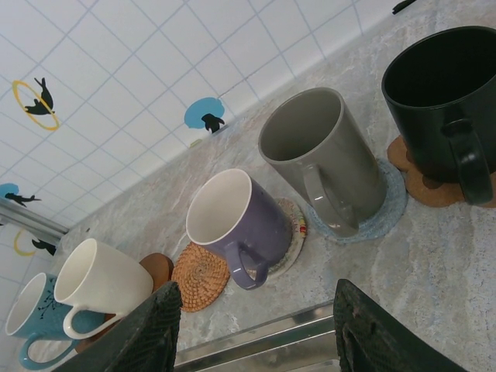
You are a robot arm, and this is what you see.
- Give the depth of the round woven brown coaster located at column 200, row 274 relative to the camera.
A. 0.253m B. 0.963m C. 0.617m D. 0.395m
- D
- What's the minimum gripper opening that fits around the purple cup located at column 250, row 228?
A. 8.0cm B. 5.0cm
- A
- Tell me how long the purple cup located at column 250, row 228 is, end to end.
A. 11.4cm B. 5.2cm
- A
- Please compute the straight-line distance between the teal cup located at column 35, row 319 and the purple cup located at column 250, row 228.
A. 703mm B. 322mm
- B
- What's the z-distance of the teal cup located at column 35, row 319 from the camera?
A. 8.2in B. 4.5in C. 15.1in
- C
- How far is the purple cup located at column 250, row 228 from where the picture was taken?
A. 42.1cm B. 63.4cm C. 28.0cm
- C
